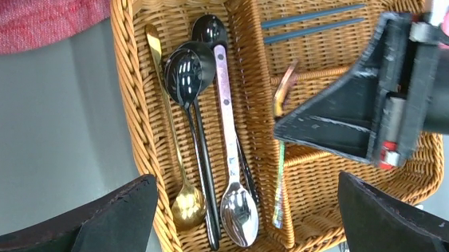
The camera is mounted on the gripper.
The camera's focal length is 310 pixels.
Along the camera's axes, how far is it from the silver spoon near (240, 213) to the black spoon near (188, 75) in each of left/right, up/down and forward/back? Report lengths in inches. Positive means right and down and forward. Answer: [-2, -5, -2]
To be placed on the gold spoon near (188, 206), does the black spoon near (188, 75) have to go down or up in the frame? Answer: down
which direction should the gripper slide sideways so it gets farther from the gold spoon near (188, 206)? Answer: right
